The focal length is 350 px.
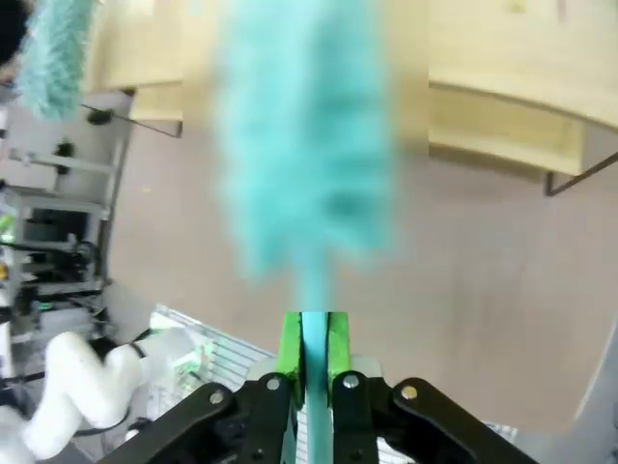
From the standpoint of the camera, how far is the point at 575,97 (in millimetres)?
207

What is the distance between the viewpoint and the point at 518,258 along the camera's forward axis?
20.30 inches

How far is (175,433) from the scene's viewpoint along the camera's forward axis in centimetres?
7.9

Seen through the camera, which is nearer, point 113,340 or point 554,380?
point 554,380

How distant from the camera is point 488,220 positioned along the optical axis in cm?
53.6

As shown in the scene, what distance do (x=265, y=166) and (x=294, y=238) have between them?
0.083 feet

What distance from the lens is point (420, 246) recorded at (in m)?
0.580

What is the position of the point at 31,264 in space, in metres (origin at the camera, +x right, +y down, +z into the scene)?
(-2.004, 0.181, 1.956)

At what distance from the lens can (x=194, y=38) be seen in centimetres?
34.8

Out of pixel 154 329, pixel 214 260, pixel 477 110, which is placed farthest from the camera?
pixel 154 329

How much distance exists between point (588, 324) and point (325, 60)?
2.077 feet

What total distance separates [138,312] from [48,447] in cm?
152.4

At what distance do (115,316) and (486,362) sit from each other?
230.9cm

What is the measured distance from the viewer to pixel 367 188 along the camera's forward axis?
112 mm

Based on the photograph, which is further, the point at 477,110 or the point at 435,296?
the point at 435,296

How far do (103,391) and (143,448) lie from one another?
28.25 inches

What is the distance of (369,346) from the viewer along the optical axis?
0.613 meters

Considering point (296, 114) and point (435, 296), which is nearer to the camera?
point (296, 114)

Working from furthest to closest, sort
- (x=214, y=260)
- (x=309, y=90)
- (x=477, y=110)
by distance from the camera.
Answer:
1. (x=214, y=260)
2. (x=477, y=110)
3. (x=309, y=90)

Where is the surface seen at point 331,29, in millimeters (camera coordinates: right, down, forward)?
(8, -70, 103)

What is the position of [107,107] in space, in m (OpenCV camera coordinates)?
(-1.535, -0.999, 2.229)

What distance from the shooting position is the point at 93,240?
6.732 feet

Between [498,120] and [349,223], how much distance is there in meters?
0.386
